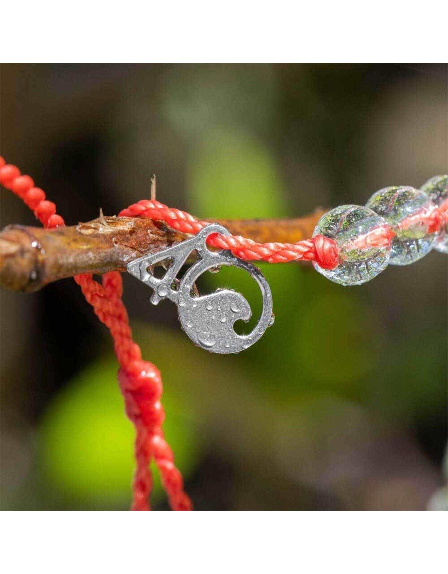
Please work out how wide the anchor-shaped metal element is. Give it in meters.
0.009 meters

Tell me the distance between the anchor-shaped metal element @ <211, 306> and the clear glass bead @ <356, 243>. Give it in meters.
0.017 meters

